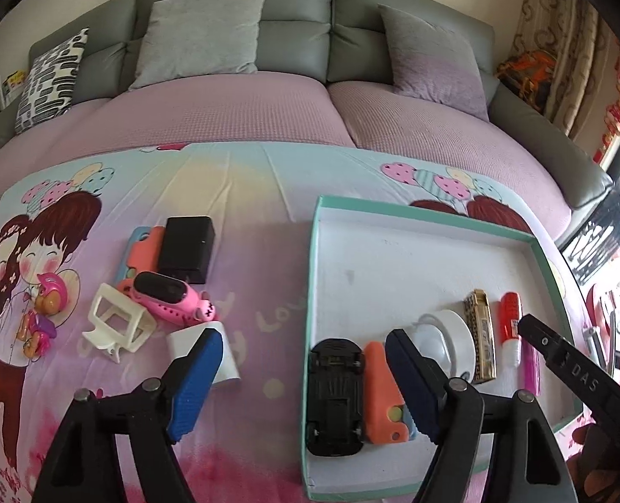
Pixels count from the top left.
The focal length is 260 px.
Operator: Tell me how far into the scene the point at (249, 186) sits, measured from the camera. Reply in plain English.
Robot: The depth of the point at (249, 186) is 0.270 metres.
Operator: How far into the scene is the point at (377, 395), counting from the camera? Reply in plain English.
Robot: The camera is separated from the point at (377, 395) by 0.136 metres.
Operator: What's the distance from my viewpoint to the point at (489, 104)? Reply in plain English.
Robot: The photo places the point at (489, 104) at a depth of 0.785 metres.
Operator: Need to know if the point at (165, 402) is further from the camera than the point at (410, 237).
Robot: No
Operator: Give me the direct distance from the point at (210, 190) to the point at (489, 104). Reply in plain English.
Robot: The distance of the point at (210, 190) from the point at (489, 104) is about 1.178 metres.
Operator: How far is the point at (377, 395) away from the point at (249, 186)? Reply in plain English.
Robot: The segment joining the point at (377, 395) and the point at (249, 186) has a length of 0.232 metres.
Operator: Please tell me the depth of the point at (234, 466) as seen from the camera. Reply in plain English.
Robot: The camera sees the point at (234, 466) at a depth of 0.116 metres.
